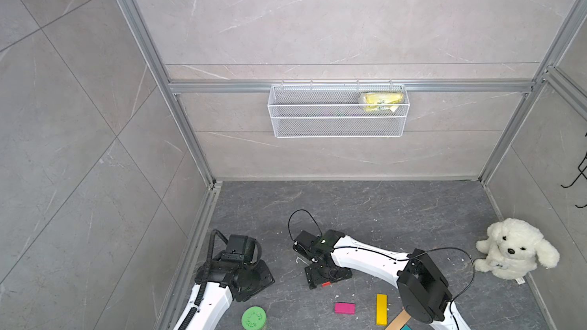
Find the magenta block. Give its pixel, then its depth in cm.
(344, 308), 88.1 cm
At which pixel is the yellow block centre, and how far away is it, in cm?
(381, 312), 86.1 cm
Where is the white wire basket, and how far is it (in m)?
(359, 112), 0.908 m
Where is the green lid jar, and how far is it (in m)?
(253, 319), 0.818 m
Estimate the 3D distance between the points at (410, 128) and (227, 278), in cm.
83.9
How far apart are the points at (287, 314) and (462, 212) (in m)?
0.757
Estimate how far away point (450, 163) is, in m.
1.213
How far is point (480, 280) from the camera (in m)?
0.944
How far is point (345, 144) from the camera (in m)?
1.139
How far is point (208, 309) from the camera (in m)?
0.494
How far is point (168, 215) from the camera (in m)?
0.989
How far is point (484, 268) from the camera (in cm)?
94.6
